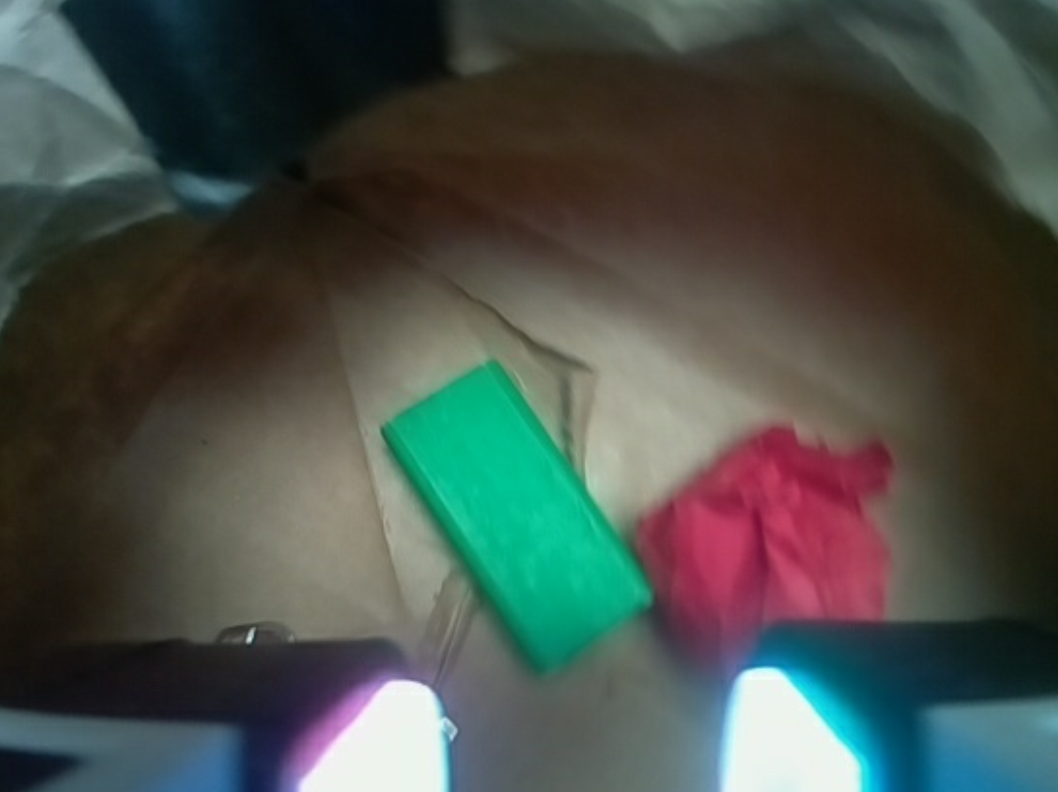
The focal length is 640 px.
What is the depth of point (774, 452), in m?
0.144
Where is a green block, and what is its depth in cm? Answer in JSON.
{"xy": [518, 512], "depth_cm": 13.8}
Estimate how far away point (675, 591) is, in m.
0.139
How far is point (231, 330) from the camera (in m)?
0.145
